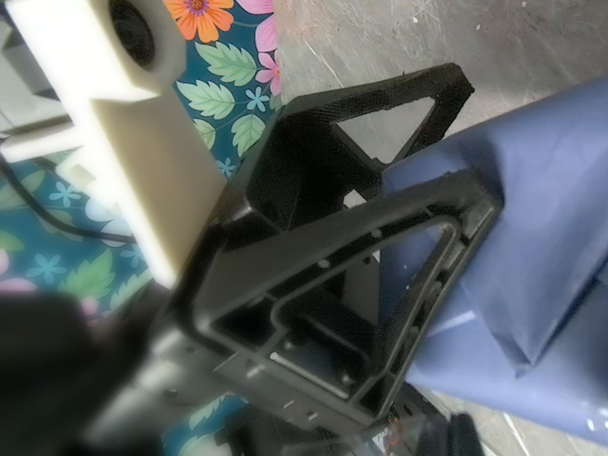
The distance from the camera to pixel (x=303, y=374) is 5.2 in.
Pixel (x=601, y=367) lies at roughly 3.2 in from the camera.
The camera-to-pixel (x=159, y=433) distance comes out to 8.8 in.
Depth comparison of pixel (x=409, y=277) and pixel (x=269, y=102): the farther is pixel (x=269, y=102).
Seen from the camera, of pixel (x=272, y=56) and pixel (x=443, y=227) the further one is pixel (x=272, y=56).
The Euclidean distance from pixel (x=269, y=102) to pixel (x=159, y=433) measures 21.1 in.
